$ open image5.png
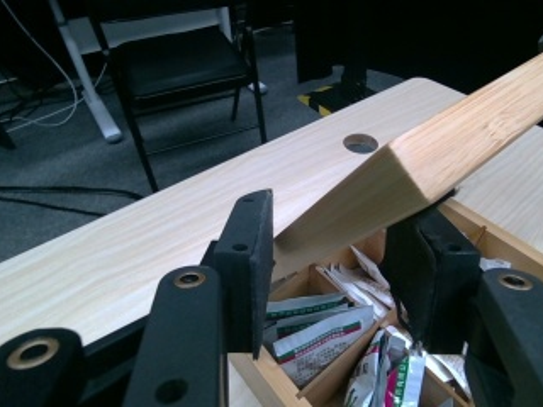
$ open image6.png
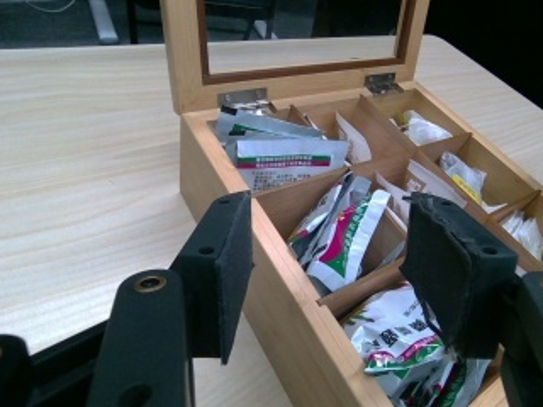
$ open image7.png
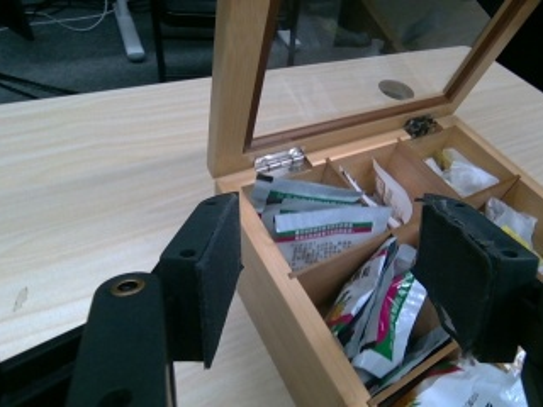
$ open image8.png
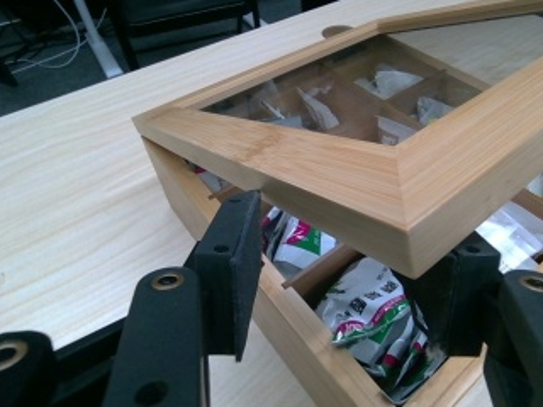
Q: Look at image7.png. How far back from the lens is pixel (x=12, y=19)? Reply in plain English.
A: By my estimate, pixel (x=12, y=19) is 134.7cm from the camera.
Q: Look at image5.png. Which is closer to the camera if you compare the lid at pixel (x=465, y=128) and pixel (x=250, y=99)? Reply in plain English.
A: Between the lid at pixel (x=465, y=128) and pixel (x=250, y=99), the lens is nearest to the lid at pixel (x=465, y=128).
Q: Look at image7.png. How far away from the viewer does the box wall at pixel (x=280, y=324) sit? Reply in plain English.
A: By my estimate, the box wall at pixel (x=280, y=324) is 20.2cm from the camera.
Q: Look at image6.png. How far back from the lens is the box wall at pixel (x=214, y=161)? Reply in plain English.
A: Measured from the camera, the box wall at pixel (x=214, y=161) is 21.7cm away.
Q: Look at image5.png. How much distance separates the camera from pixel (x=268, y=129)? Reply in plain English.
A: In camera coordinates, pixel (x=268, y=129) has a depth of 165.5cm.
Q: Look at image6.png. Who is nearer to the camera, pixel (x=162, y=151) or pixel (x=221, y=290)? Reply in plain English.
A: Of the two, pixel (x=162, y=151) and pixel (x=221, y=290), the one nearest the camera is pixel (x=221, y=290).
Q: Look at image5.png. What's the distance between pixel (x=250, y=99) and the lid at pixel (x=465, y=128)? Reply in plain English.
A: The real-world distance between pixel (x=250, y=99) and the lid at pixel (x=465, y=128) is approximately 186.8cm.
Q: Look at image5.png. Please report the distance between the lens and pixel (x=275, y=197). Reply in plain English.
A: The depth at pixel (x=275, y=197) is 44.7cm.
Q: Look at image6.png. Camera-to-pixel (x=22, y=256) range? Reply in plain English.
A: The depth at pixel (x=22, y=256) is 23.8cm.
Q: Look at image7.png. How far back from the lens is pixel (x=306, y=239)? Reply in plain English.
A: By my estimate, pixel (x=306, y=239) is 21.1cm from the camera.
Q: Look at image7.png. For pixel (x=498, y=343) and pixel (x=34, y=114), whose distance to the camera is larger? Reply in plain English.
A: Measured from the camera, the farther of pixel (x=498, y=343) and pixel (x=34, y=114) is pixel (x=34, y=114).
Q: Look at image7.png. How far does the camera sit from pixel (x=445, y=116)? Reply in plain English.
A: Pixel (x=445, y=116) appears at a camera distance of 31.6cm.
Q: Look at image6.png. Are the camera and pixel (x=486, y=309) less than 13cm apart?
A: yes
